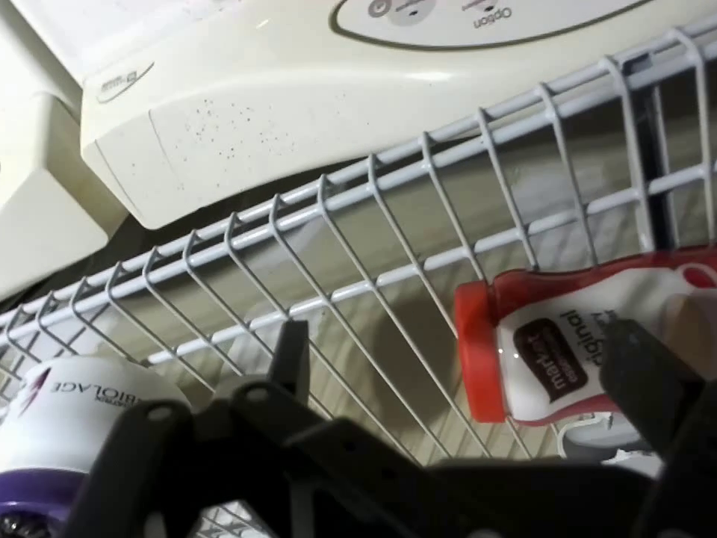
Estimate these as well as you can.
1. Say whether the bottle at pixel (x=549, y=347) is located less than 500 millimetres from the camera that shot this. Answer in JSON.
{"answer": true}
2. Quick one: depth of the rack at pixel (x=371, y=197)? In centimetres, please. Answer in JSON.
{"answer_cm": 23.8}
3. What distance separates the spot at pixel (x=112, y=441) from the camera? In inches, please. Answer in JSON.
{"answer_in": 3.9}
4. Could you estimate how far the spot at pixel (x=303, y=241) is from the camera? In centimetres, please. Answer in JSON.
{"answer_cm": 25.3}
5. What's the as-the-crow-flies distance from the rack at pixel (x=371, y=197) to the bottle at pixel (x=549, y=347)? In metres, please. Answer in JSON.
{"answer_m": 0.095}
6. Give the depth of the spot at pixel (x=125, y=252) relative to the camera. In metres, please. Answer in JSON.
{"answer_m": 0.582}
